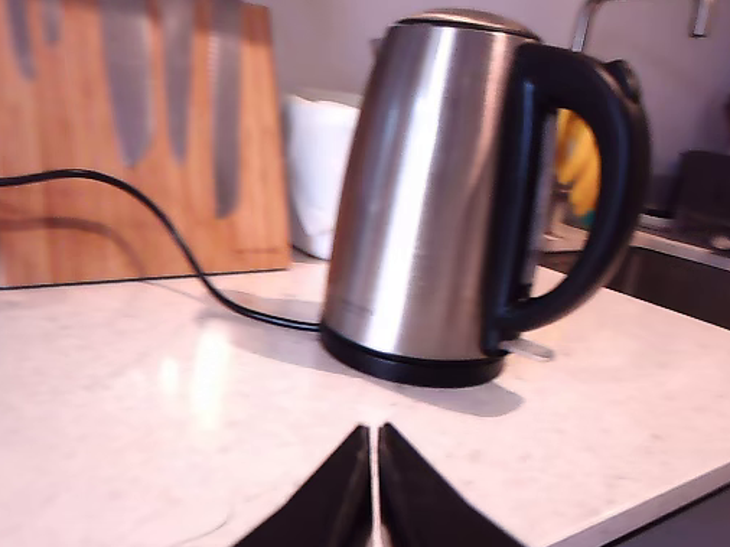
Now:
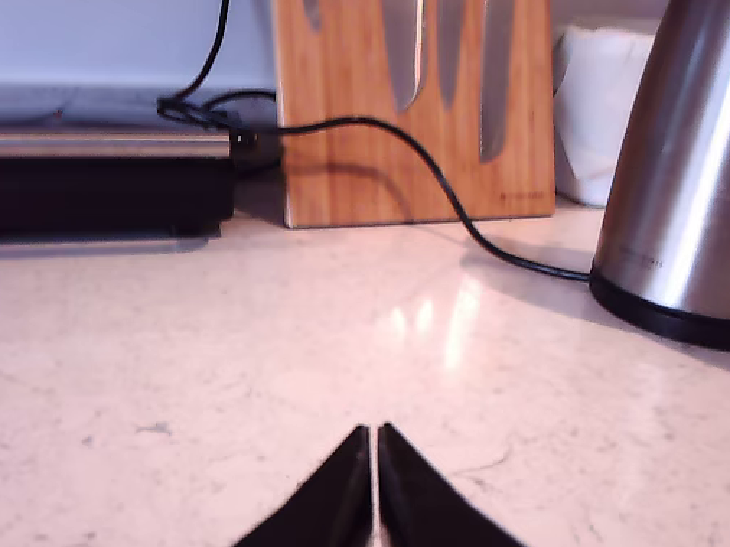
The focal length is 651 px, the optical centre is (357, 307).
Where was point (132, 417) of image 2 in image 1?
out of view
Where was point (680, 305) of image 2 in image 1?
[392, 349]
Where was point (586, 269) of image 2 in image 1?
[315, 319]
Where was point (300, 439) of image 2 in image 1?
out of view
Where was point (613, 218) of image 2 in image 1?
[335, 272]
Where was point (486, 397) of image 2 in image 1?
[212, 457]
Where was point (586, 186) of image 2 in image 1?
[317, 241]
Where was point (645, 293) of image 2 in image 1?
[363, 340]
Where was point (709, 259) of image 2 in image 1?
[412, 307]
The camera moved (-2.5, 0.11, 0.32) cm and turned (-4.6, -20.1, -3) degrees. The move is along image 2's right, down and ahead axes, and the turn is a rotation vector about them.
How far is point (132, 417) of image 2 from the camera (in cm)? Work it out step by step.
Same point in image 1: out of view, so can't triangulate
Depth by eye ≈ 31.2 cm
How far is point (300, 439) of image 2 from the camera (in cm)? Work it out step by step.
Same point in image 1: out of view, so can't triangulate
Depth by eye ≈ 30.3 cm
